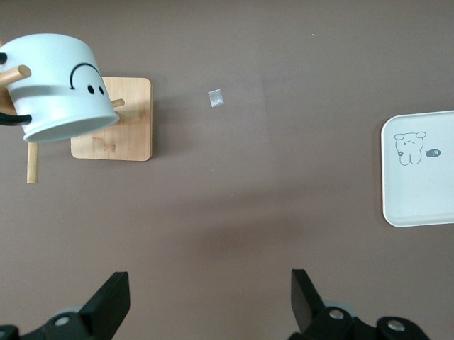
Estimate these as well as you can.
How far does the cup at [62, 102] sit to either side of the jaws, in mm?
Left: 140 mm

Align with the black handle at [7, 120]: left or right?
Left

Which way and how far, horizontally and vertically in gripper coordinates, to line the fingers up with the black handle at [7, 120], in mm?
Left: 176 mm, up: 101 mm

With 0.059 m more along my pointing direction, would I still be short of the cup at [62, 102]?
Yes

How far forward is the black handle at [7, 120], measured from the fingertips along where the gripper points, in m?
0.074 m

